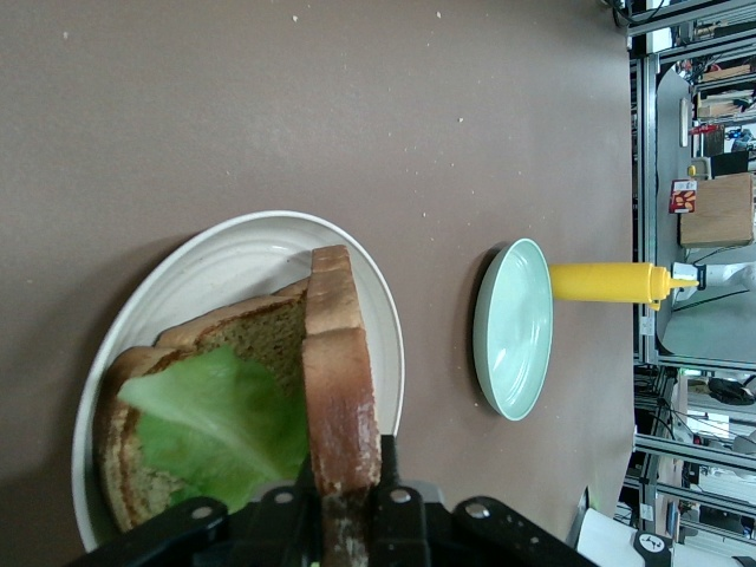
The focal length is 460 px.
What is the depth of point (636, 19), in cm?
116.0
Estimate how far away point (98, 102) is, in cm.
18.5
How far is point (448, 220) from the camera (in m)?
0.423
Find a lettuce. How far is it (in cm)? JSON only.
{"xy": [219, 425], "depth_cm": 17.6}
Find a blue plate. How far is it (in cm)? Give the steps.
Pixel: (513, 325)
Edge pixels: (512, 245), (512, 419)
Apparent size = 419 − 245 = 174 px
Physical size ≈ 19.3 cm
Depth = focal length × physical size / apparent size = 460 × 19.3 / 174 = 51.0 cm
